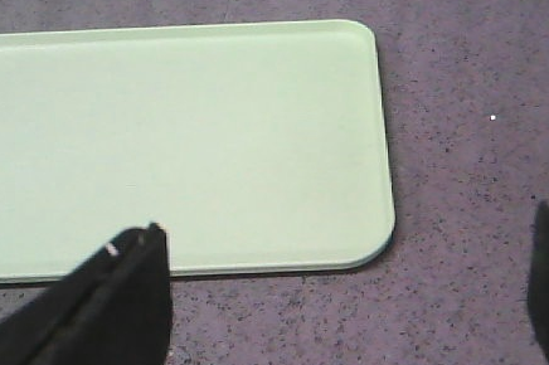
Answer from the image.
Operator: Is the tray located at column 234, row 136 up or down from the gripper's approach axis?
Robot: You'd move down.
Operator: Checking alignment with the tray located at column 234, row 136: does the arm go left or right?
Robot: Should be left.
